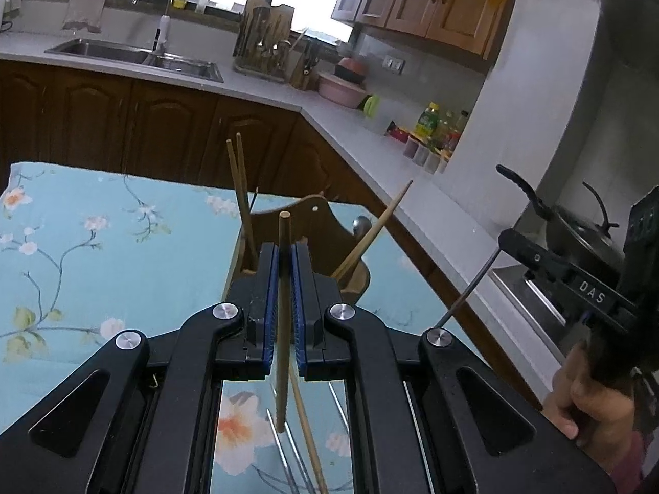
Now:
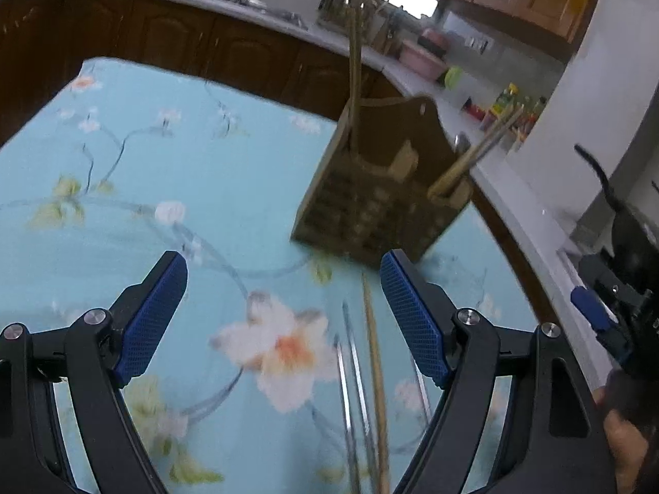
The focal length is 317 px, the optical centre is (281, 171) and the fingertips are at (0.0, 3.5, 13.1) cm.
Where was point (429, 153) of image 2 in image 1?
[329, 242]
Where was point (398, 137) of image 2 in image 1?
[293, 236]
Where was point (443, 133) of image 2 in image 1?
[339, 223]
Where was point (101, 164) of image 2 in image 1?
[47, 290]
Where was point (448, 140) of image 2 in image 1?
[346, 227]
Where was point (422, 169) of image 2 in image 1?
[322, 258]
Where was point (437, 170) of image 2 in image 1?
[337, 259]
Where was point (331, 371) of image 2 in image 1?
[267, 438]
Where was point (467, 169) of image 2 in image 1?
[364, 250]
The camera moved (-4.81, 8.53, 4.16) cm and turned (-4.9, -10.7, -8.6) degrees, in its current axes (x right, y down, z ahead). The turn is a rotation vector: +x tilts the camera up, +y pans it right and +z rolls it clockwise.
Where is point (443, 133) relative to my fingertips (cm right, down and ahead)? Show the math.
Same point in image 1: (339, 223)
Lens distortion: too large to triangulate
Depth by eye ≈ 30.3 cm
Right of the camera ≈ 17.2 cm
Down from the camera ≈ -4.1 cm
Offset = (right, down, depth) - fingertips = (17.2, -4.1, 30.3) - (0.0, 3.5, 13.1) = (17.2, -7.6, 17.2) cm
Is that point where the fingertips would close? no
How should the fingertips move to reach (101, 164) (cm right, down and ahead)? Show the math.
Same point in image 1: (47, 290)
Lens distortion: too large to triangulate
Depth by eye ≈ 30.5 cm
Right of the camera ≈ -19.6 cm
Down from the camera ≈ -0.8 cm
Offset = (right, down, depth) - fingertips = (-19.6, -0.8, 30.5) - (0.0, 3.5, 13.1) = (-19.6, -4.3, 17.4) cm
Is that point where the fingertips would close? no
